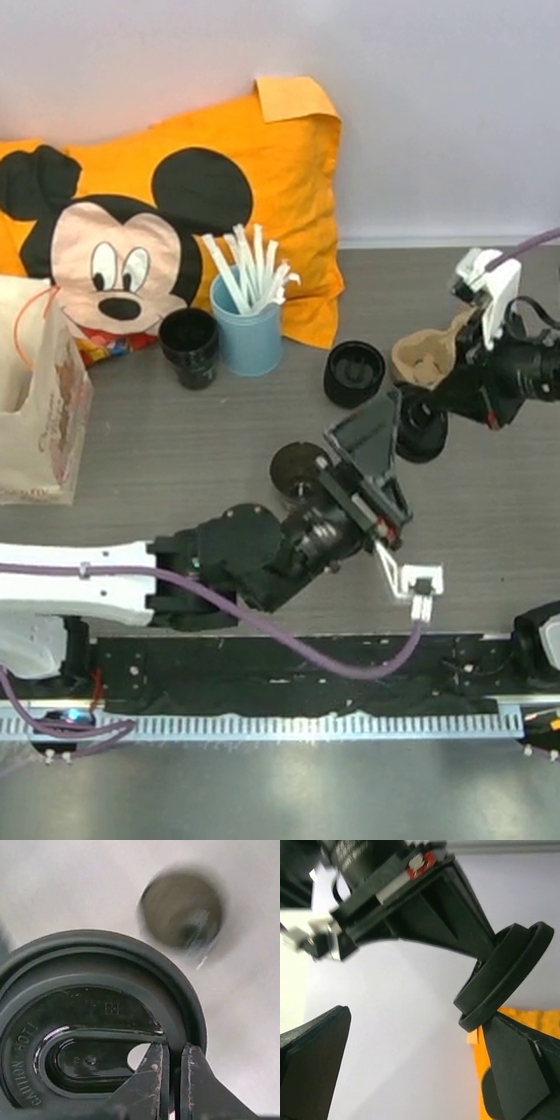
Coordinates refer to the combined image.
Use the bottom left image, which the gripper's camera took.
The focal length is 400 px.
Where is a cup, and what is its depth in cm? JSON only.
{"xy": [181, 911], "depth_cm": 38.3}
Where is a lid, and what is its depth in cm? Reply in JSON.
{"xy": [79, 1036], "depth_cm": 14.1}
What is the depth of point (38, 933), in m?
0.520
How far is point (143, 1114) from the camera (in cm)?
8.0
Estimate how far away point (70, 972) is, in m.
0.131
